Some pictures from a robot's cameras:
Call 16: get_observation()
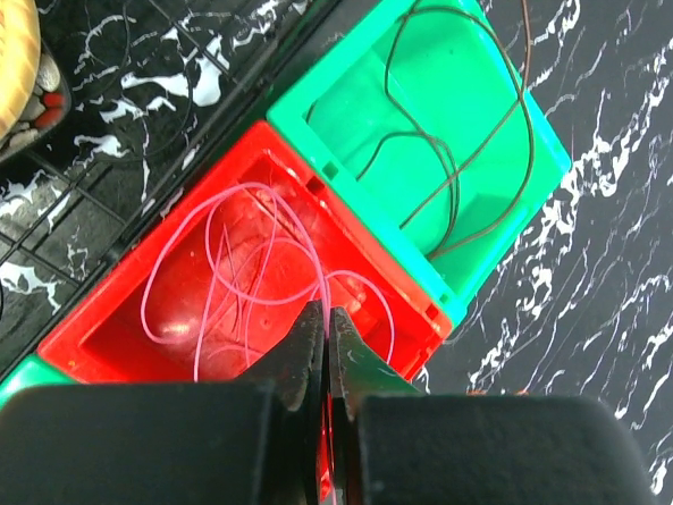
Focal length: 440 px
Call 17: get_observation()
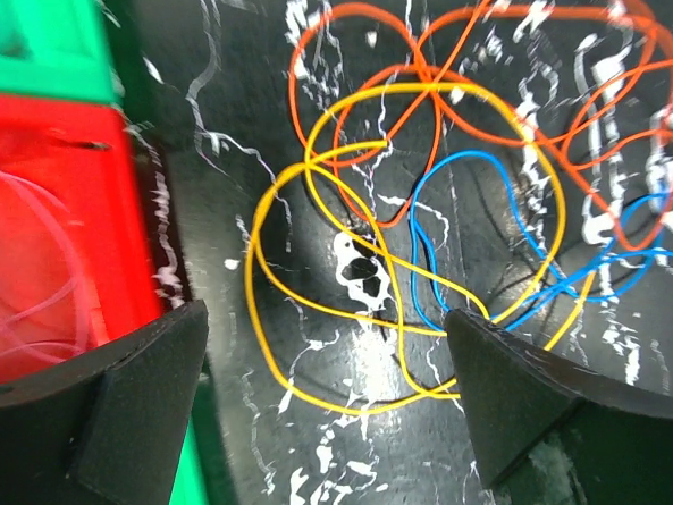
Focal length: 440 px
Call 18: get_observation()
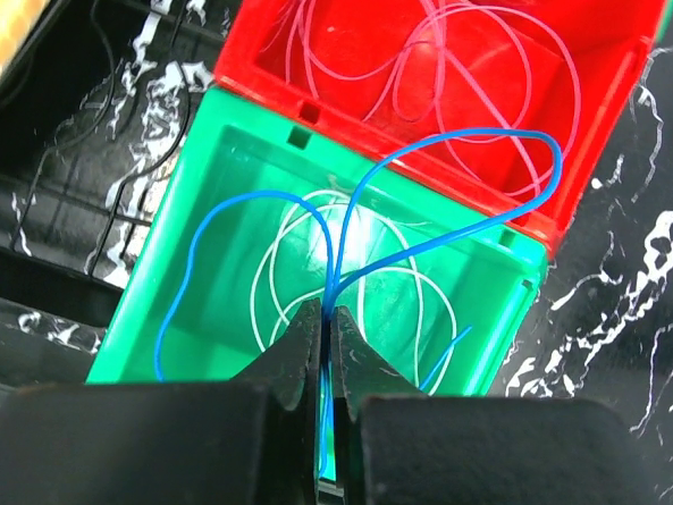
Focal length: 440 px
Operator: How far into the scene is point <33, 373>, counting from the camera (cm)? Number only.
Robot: 23.1
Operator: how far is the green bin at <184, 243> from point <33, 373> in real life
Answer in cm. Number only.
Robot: 14.0
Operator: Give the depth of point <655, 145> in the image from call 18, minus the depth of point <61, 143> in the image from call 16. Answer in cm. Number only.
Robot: 5.2
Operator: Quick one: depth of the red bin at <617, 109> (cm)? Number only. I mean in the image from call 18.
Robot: 21.7
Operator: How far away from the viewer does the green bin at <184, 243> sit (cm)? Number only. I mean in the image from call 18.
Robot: 16.6
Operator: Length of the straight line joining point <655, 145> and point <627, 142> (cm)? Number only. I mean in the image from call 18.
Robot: 2.0
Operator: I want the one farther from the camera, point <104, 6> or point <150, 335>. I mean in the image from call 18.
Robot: point <104, 6>
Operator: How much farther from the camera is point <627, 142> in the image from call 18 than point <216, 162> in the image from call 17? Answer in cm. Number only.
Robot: 5.5
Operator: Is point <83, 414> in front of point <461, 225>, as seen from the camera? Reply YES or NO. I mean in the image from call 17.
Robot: YES
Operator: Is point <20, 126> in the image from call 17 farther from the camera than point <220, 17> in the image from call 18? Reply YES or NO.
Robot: NO
